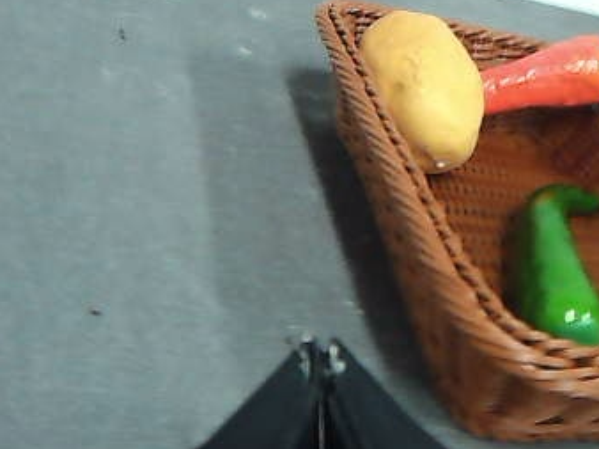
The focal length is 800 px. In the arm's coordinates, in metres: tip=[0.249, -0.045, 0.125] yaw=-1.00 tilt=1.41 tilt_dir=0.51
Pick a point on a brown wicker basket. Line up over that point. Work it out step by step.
Brown wicker basket: at (449, 309)
Spot straight below the gripper: below the picture
Gap right in the picture ≈ 0.060 m
Gap up in the picture ≈ 0.102 m
Picture right, in the arm's axes = (cos(yaw), sin(yaw)) = (cos(-1.00), sin(-1.00)) = (0.540, -0.841)
Picture up, in the arm's axes = (-sin(yaw), cos(yaw)) = (0.841, 0.540)
Move = gap right × picture right + gap up × picture up = 0.060 × (0.540, -0.841) + 0.102 × (0.841, 0.540) = (0.118, 0.005) m
New position = tip + move = (0.249, -0.045) + (0.118, 0.005) = (0.367, -0.040) m
Length of the move = √(0.118² + 0.005²) = 0.118 m
Lined up to begin with (within 0.02 m)? 0.118 ≥ 0.02, so no
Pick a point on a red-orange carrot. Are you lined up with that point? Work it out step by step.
Red-orange carrot: at (552, 77)
Spot straight below the gripper: below the picture
Gap right in the picture ≈ 0.149 m
Gap up in the picture ≈ 0.327 m
Picture right, in the arm's axes = (cos(yaw), sin(yaw)) = (cos(-1.00), sin(-1.00)) = (0.540, -0.841)
Picture up, in the arm's axes = (-sin(yaw), cos(yaw)) = (0.841, 0.540)
Move = gap right × picture right + gap up × picture up = 0.149 × (0.540, -0.841) + 0.327 × (0.841, 0.540) = (0.355, 0.051) m
New position = tip + move = (0.249, -0.045) + (0.355, 0.051) = (0.604, 0.006) m
Length of the move = √(0.355² + 0.051²) = 0.359 m
Lined up (within 0.02 m)? 0.359 ≥ 0.02, so no
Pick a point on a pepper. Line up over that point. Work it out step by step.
Pepper: at (555, 268)
Spot straight below the gripper: below the picture
Gap right in the picture ≈ 0.122 m
Gap up in the picture ≈ 0.169 m
Picture right, in the arm's axes = (cos(yaw), sin(yaw)) = (cos(-1.00), sin(-1.00)) = (0.540, -0.841)
Picture up, in the arm's axes = (-sin(yaw), cos(yaw)) = (0.841, 0.540)
Move = gap right × picture right + gap up × picture up = 0.122 × (0.540, -0.841) + 0.169 × (0.841, 0.540) = (0.208, -0.011) m
New position = tip + move = (0.249, -0.045) + (0.208, -0.011) = (0.457, -0.056) m
Length of the move = √(0.208² + (-0.011)²) = 0.208 m
Lined up to begin with (within 0.02 m)? 0.208 ≥ 0.02, so no
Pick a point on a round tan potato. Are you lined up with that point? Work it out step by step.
Round tan potato: at (424, 87)
Spot straight below the gripper: below the picture
Gap right in the picture ≈ 0.065 m
Gap up in the picture ≈ 0.261 m
Picture right, in the arm's axes = (cos(yaw), sin(yaw)) = (cos(-1.00), sin(-1.00)) = (0.540, -0.841)
Picture up, in the arm's axes = (-sin(yaw), cos(yaw)) = (0.841, 0.540)
Move = gap right × picture right + gap up × picture up = 0.065 × (0.540, -0.841) + 0.261 × (0.841, 0.540) = (0.255, 0.086) m
New position = tip + move = (0.249, -0.045) + (0.255, 0.086) = (0.504, 0.041) m
Length of the move = √(0.255² + 0.086²) = 0.269 m
Lined up (within 0.02 m)? 0.269 ≥ 0.02, so no
